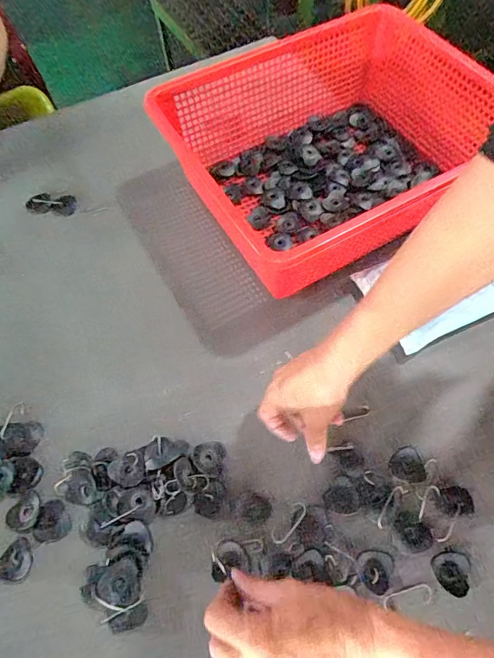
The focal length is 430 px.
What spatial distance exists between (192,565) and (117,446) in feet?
0.456

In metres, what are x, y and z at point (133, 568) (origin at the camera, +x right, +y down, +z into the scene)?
(-0.103, 0.217, 0.387)

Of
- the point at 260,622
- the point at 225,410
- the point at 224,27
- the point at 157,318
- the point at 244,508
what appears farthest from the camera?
the point at 224,27

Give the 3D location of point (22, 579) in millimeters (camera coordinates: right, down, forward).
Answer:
(-205, 229, 391)

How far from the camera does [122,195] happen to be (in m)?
0.614

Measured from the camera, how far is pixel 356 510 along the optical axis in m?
0.410

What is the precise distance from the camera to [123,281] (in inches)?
21.44

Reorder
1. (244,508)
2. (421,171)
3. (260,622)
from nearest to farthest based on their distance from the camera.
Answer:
(260,622), (244,508), (421,171)

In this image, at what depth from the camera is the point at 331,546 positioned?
0.396 metres

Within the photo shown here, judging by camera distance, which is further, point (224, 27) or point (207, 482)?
point (224, 27)

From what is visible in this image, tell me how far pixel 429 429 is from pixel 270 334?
19.9cm

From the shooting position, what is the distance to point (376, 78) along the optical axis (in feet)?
2.123

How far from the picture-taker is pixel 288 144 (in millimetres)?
638

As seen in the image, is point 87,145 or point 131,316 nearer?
point 131,316

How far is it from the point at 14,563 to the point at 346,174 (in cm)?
60.4

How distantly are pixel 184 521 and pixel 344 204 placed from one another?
43.9cm

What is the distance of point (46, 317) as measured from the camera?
53.0 centimetres

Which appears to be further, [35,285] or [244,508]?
[35,285]

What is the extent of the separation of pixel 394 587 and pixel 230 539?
0.494 ft

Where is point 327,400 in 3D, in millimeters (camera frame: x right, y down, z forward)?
(67, 59, 355)

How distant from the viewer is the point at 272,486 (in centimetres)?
42.2

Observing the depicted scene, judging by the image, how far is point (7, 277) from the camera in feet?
1.821

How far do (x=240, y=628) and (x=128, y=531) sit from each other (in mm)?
166
